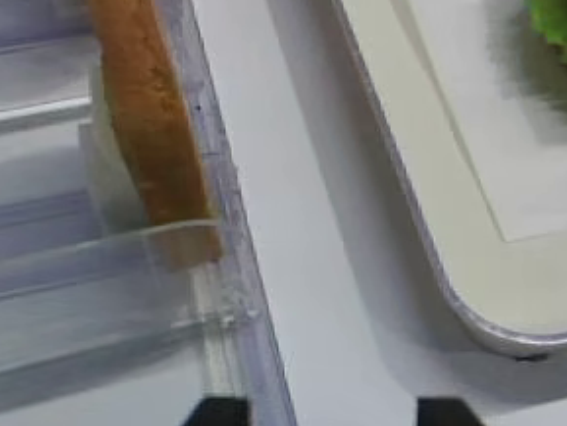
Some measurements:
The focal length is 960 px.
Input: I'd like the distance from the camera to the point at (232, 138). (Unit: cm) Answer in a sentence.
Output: Its depth is about 36.5cm.
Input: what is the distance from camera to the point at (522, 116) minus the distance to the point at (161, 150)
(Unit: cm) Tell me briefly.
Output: Around 10.2cm deeper.
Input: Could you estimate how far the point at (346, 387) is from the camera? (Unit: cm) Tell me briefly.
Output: Close to 30.2cm.
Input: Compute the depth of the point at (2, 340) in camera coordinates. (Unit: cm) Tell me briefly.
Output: 31.8cm, roughly.
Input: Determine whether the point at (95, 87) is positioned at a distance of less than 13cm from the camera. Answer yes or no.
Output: no
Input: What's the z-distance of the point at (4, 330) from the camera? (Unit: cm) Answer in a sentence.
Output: The point at (4, 330) sits about 32.1cm away.
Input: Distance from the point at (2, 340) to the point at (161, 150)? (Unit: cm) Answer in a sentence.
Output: That's roughly 10.2cm.
